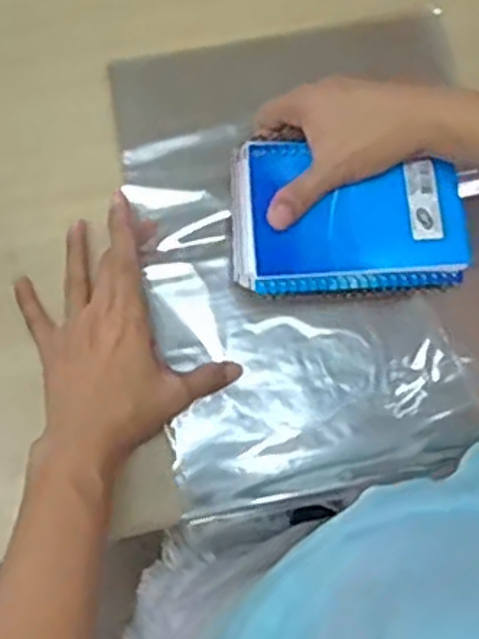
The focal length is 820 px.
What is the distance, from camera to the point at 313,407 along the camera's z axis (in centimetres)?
57.7

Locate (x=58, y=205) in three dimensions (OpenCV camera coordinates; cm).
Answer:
(-13.0, -8.2, 56.8)

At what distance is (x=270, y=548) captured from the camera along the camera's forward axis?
577 mm

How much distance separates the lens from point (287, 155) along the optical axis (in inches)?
19.30

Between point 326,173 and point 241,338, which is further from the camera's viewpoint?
point 241,338

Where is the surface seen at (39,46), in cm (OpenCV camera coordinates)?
(-15.1, -20.5, 58.4)

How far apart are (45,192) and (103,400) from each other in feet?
0.557

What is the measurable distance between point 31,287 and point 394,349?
25.6 cm

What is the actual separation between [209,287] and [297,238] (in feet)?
0.331

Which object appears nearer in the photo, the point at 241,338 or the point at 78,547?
the point at 78,547

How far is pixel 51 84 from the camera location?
1.901ft

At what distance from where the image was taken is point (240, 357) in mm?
570

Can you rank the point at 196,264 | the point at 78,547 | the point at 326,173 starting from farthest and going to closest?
the point at 196,264
the point at 326,173
the point at 78,547

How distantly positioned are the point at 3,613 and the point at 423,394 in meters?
0.313

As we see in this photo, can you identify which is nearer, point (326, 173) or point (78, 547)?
point (78, 547)

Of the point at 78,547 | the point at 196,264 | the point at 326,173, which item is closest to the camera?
the point at 78,547

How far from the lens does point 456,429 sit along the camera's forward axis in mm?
583

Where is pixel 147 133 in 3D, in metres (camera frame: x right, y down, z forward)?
(-0.069, -0.139, 0.590)

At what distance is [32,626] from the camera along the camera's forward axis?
1.301 ft

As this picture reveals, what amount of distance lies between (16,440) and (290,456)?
0.185 m

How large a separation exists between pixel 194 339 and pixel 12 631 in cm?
22.6

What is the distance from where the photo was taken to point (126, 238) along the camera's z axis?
51.0cm

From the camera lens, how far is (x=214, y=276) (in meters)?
0.572
